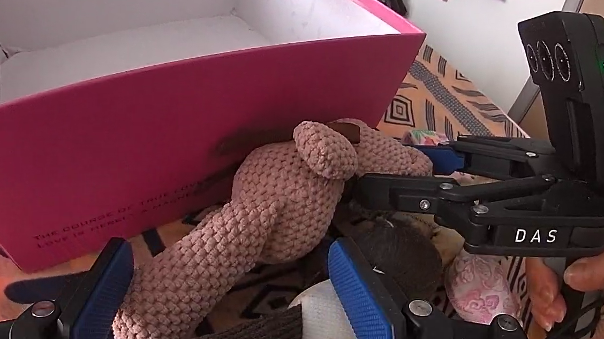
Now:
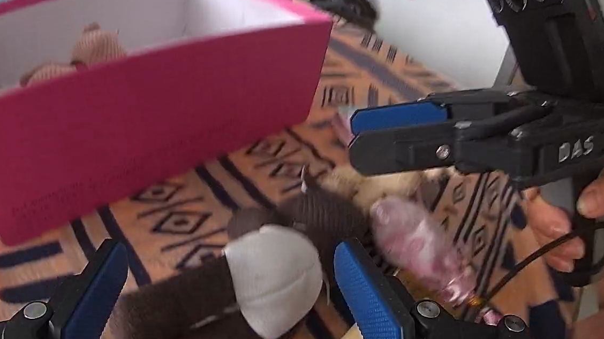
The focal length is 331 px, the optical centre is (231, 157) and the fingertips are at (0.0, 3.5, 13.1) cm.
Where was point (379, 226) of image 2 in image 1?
[463, 282]
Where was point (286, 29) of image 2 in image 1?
[376, 39]
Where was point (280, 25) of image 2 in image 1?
[371, 35]
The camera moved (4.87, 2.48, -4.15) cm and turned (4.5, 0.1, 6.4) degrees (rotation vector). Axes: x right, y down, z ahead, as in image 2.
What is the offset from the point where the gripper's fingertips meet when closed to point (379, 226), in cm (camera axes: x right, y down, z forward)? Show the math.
Match in image 1: (463, 282)
Lens distortion: too large to triangulate
Depth by eye ≈ 17.8 cm
Right of the camera ≈ 8.7 cm
Down from the camera ≈ 4.1 cm
From the fingertips = (right, down, depth) − fingertips = (8.7, 4.1, 17.8) − (0.0, 3.5, 13.1) = (8.7, 0.6, 4.7) cm
Is that point where the fingertips would close? no
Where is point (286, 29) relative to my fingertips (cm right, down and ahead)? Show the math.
Match in image 1: (376, 39)
Lens distortion: too large to triangulate
Depth by eye ≈ 22.5 cm
Right of the camera ≈ 3.9 cm
Down from the camera ≈ -9.3 cm
From the fingertips = (right, down, depth) − fingertips = (3.9, -9.3, 22.5) − (0.0, 3.5, 13.1) = (3.9, -12.8, 9.4) cm
Is that point where the fingertips would close? no
